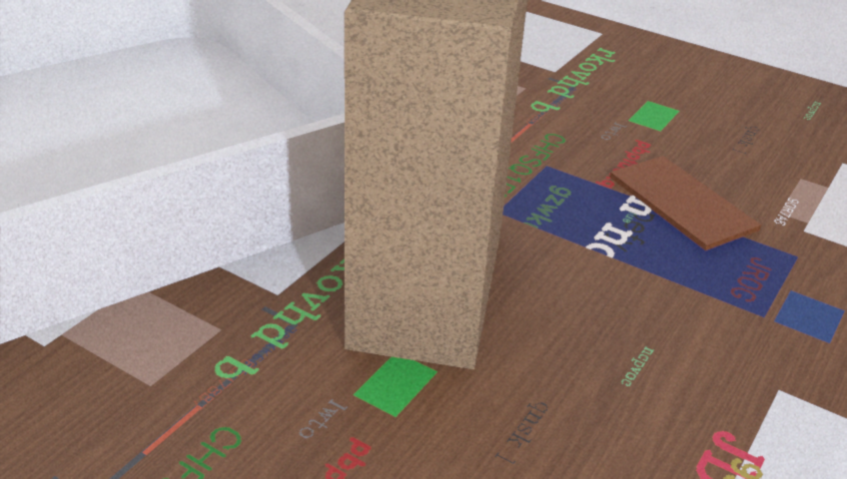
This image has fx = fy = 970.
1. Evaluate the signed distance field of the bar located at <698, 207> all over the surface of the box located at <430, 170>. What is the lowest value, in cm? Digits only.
7.5
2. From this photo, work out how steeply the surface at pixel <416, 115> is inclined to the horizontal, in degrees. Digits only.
90
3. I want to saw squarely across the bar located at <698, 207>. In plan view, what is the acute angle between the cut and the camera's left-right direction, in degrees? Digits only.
32
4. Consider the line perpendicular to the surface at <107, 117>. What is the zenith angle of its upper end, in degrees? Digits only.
0
